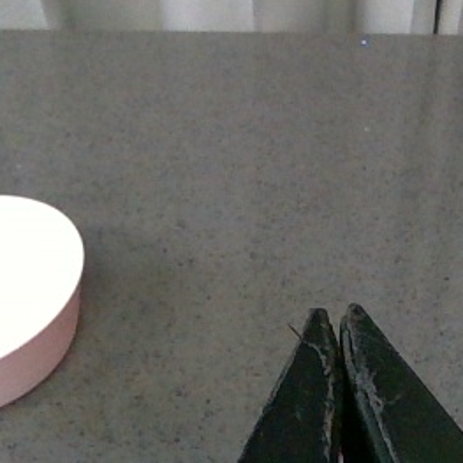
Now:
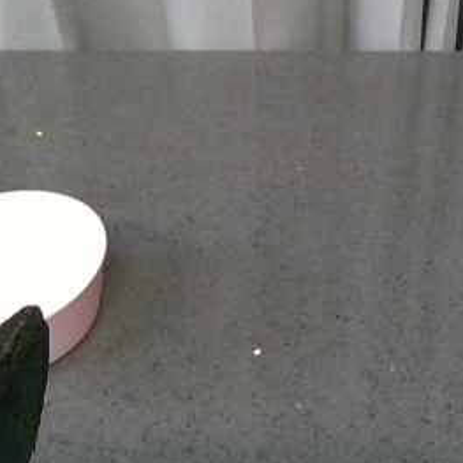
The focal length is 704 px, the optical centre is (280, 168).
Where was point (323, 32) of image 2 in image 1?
[328, 13]
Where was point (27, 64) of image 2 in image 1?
[8, 44]
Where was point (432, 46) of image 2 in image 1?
[446, 28]
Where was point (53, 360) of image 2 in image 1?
[22, 393]
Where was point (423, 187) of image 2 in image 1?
[439, 190]
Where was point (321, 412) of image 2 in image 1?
hidden
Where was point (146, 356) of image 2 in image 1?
[129, 388]
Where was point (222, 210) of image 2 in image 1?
[217, 214]
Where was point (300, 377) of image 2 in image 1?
hidden
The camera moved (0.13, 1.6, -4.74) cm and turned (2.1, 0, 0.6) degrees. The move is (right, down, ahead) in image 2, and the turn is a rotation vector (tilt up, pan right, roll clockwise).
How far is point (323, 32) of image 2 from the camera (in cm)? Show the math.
Match in image 1: (328, 13)
Lens distortion: small
With the camera's turn undone = (328, 13) rotated by (-2.1, 0, -0.6) degrees = (326, 39)
Parallax in y = 39 - 32 = 7 px, too small to triangulate
Depth by eye ~ 70.5 cm
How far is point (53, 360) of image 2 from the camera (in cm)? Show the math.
Match in image 1: (22, 393)
Lens distortion: small
With the camera's turn undone = (22, 393) rotated by (-2.1, 0, -0.6) degrees = (21, 425)
Parallax in y = 425 - 360 = 65 px
Pixels from centre = 425 - 168 = 257 px
Depth = (focal length * move down - pixels from centre * move ahead) / parallax = (704 * 1.6 - 257 * (-4.74)) / 65 = (1126.4 - (-1218.18)) / 65 = 2344.58 / 65 = 36.1 cm
